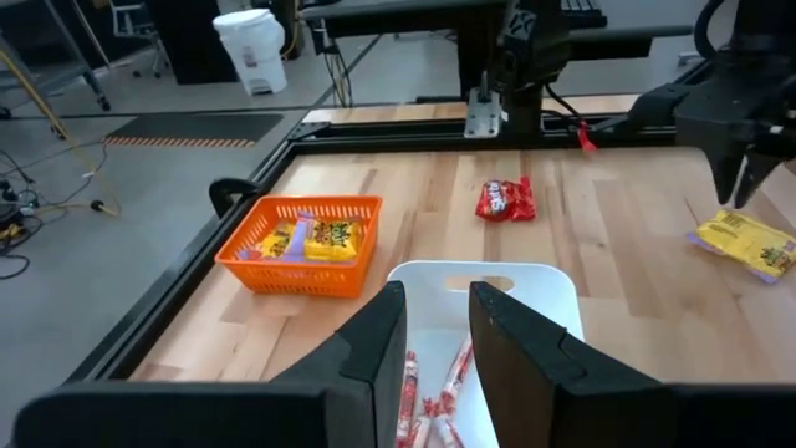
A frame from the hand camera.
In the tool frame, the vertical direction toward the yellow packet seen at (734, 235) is down.
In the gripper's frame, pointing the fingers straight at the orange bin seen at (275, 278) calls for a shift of 138 mm to the left and 131 mm down.
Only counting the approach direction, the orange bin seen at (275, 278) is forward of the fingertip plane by 266 mm.
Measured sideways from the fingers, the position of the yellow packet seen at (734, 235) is 314 mm to the right.
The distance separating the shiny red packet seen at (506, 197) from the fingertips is 386 mm.
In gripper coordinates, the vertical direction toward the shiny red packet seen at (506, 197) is down.
